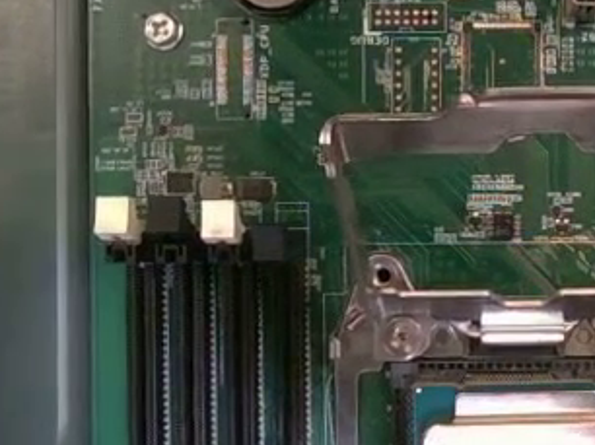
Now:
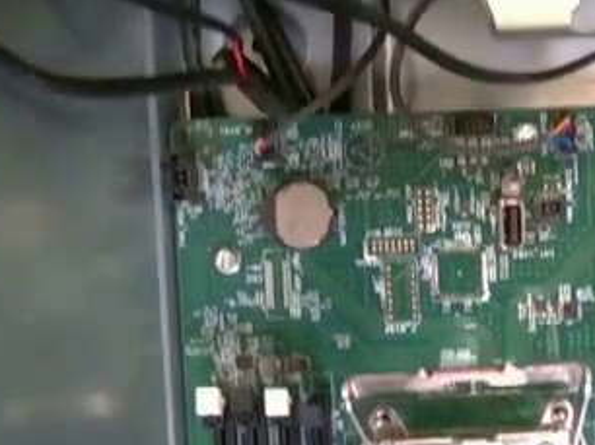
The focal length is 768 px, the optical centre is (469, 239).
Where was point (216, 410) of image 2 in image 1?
[126, 234]
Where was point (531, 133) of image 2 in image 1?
out of view
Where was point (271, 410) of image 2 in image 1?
[210, 233]
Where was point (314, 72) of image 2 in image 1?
out of view
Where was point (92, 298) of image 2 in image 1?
out of view
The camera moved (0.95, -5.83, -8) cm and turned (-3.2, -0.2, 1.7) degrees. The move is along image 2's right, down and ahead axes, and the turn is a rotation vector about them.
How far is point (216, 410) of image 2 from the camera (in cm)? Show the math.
Same point in image 1: (126, 234)
Lens distortion: small
Without the rotation = (126, 234) rotated by (3.2, 0.2, -1.7) degrees = (128, 201)
Disparity in y = 201 - 410 = -209 px
Pixels from centre = 201 - 239 = -38 px
Depth = (focal length × move down - pixels from centre × move ahead) / disparity = (768 × (-5.83) - (-38) × (-8)) / (-209) = (-4477.44 - 304) / (-209) = -4781.44 / (-209) = 22.9 cm
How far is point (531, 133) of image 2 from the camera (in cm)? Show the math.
Same point in image 1: out of view, so can't triangulate
Depth ≈ 23.7 cm
